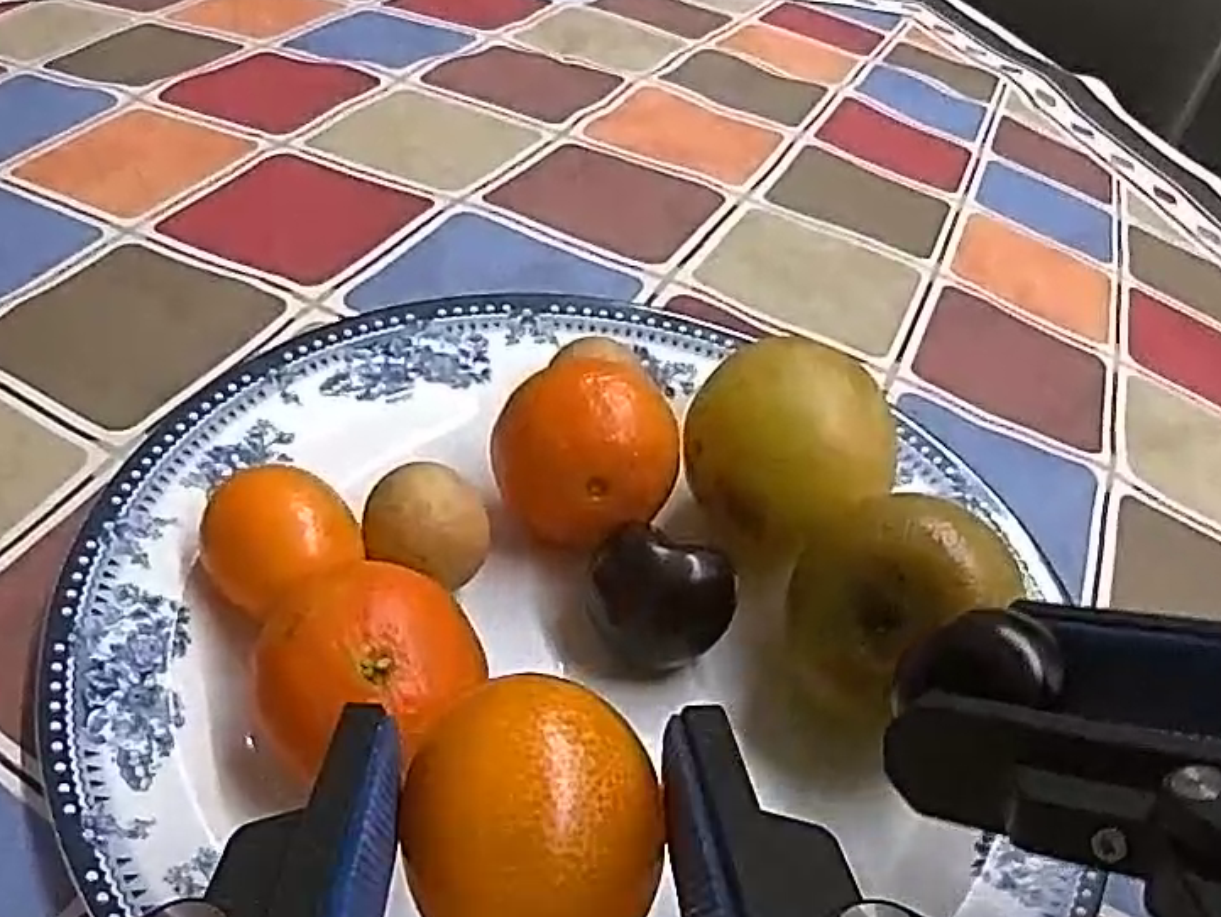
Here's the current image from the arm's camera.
Before I do anything, I need to know how wide the dark purple fruit near [660, 601] is. (in millimeters) Digits only.
=> 29
i need the depth for the dark purple fruit near [660, 601]
(in millimeters) Digits only.
=> 197
If I drew a straight line from the dark purple fruit near [660, 601] to the large orange near [528, 799], how long would it be (millimeters)? Digits only.
=> 94
In this picture, how far from the camera is the large orange near [528, 799] (millimeters)? Digits only.
=> 107
